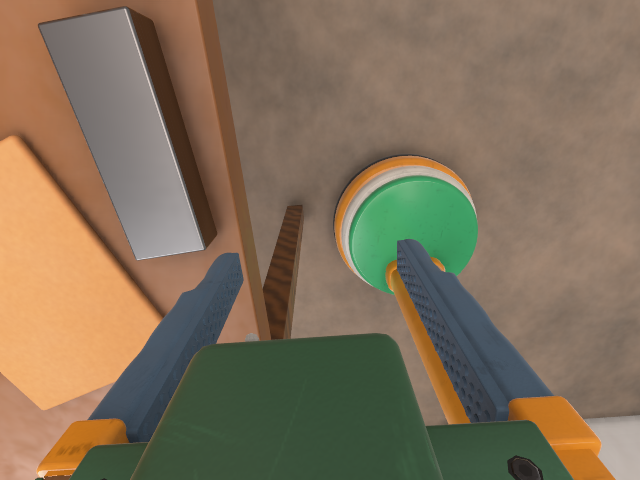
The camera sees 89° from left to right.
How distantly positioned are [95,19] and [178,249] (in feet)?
0.433

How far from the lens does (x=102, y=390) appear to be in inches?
11.93

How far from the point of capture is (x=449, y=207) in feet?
2.765

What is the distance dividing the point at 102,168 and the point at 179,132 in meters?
0.050

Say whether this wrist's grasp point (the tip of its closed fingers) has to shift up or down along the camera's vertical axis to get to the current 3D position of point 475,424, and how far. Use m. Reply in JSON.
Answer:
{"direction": "down", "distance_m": 0.022}

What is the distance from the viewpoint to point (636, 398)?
1.379 m

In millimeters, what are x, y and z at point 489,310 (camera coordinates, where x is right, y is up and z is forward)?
(630, -262, 1203)

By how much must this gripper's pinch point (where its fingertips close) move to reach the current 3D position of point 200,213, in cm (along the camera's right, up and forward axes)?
(-8.0, 2.9, 4.9)

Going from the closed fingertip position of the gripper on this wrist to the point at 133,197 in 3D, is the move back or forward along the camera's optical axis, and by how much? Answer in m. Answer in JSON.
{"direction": "forward", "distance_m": 0.035}

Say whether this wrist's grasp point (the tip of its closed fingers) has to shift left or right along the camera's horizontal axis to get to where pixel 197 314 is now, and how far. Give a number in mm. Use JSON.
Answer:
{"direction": "left", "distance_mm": 43}

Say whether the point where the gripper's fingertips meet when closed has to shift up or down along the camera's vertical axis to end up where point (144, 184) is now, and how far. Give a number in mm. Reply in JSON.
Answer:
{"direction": "up", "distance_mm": 45}

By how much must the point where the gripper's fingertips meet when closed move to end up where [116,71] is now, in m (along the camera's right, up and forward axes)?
(-0.110, 0.103, 0.008)

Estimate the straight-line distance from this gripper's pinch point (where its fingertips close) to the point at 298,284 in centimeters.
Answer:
99.9

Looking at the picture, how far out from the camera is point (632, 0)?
2.769ft

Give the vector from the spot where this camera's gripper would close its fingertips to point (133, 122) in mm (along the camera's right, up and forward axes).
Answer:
(-107, 79, 18)

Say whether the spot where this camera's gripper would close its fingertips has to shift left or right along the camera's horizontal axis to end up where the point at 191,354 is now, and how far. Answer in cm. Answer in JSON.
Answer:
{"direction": "left", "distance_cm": 4.1}

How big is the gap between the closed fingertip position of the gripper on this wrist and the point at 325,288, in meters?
1.006

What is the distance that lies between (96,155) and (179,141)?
0.157ft

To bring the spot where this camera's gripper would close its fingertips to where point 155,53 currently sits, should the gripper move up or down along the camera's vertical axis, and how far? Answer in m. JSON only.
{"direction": "up", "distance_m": 0.119}

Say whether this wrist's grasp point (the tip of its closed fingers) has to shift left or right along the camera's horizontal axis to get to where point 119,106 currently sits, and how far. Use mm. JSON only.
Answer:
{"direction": "left", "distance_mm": 113}
